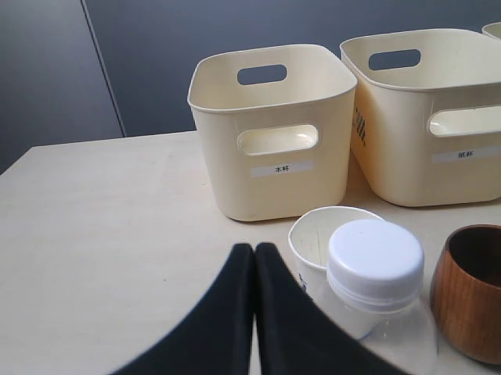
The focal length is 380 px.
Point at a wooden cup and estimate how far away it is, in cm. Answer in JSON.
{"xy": [470, 288], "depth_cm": 26.4}
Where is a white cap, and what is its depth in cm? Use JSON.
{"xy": [376, 262], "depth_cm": 22.1}
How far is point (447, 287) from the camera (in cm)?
28.6
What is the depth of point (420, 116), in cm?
39.4
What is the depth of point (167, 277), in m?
0.399
